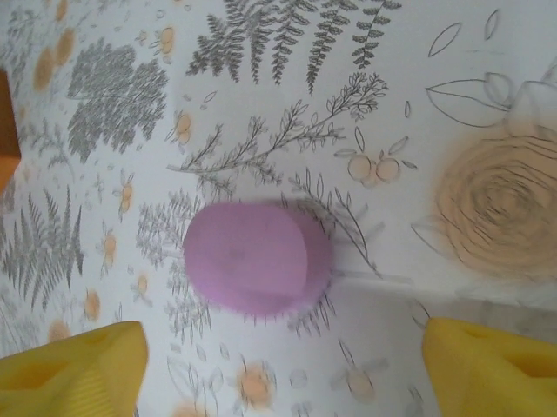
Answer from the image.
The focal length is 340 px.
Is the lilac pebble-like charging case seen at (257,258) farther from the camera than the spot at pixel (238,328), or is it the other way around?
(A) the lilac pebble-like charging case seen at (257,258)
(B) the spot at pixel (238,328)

B

